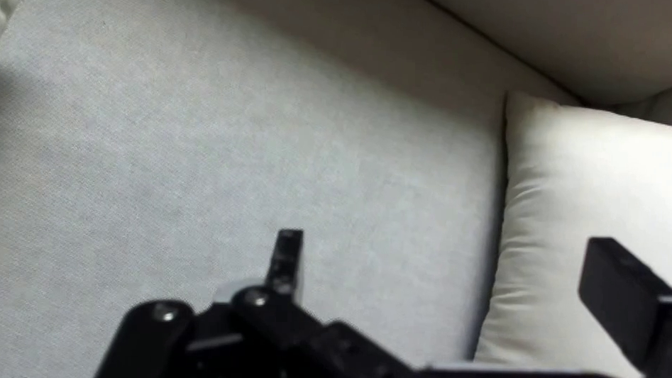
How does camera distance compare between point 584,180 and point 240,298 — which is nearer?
point 240,298

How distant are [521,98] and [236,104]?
1.060ft

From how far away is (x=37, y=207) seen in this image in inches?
15.21

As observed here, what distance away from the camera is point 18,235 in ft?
1.242

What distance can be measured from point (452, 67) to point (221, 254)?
1.066ft

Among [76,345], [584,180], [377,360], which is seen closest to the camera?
[377,360]

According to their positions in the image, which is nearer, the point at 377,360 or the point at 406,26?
the point at 377,360

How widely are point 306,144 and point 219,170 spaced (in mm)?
86

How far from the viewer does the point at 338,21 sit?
522 millimetres

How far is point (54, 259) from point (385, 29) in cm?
37.5

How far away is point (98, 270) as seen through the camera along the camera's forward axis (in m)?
0.399

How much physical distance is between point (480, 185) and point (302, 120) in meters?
0.217

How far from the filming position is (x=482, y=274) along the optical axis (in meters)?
0.560

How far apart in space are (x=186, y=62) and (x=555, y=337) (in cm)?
39.2

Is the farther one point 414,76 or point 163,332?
point 414,76

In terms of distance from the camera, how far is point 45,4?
407 millimetres

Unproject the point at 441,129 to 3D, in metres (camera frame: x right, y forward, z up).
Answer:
(0.114, 0.561, 0.064)

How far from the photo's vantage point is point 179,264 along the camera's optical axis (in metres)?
0.425

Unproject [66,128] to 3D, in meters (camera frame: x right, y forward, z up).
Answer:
(-0.207, 0.401, 0.047)

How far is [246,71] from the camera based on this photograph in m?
0.473

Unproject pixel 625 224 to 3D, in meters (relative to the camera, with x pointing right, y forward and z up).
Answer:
(0.252, 0.452, -0.031)

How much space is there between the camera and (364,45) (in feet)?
1.742

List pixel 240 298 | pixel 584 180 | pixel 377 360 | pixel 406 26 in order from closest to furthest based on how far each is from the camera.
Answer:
pixel 377 360 < pixel 240 298 < pixel 584 180 < pixel 406 26
